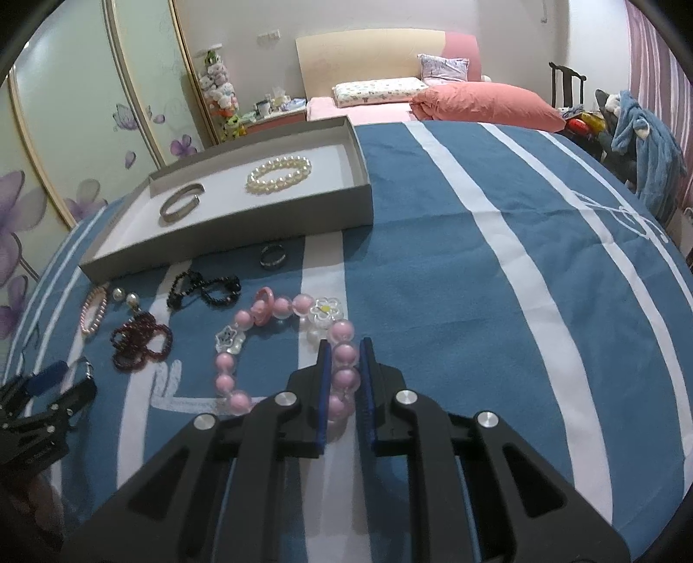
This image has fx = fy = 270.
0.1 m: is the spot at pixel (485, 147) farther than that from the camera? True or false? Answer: true
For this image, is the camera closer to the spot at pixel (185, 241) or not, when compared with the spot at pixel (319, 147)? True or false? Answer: true
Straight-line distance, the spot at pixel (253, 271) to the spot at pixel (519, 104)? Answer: 1.279 m
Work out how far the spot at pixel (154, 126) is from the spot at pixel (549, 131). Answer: 2.126 m
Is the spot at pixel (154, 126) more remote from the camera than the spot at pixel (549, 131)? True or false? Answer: true
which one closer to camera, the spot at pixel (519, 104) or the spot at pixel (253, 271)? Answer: the spot at pixel (253, 271)
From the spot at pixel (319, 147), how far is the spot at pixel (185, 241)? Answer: 0.207 m
